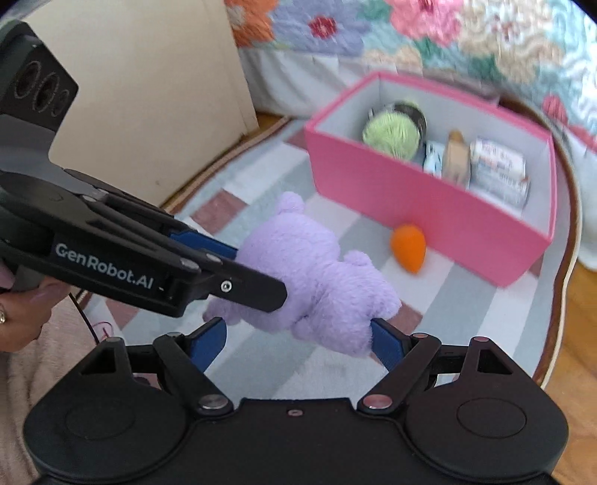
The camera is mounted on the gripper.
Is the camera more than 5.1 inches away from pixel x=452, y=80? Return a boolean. true
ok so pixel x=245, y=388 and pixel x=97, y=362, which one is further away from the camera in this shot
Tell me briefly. Pixel x=245, y=388, I'd say.
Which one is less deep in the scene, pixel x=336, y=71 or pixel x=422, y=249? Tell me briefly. Pixel x=422, y=249, I think.
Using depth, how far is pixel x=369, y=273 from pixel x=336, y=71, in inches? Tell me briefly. Just about 14.9 inches.
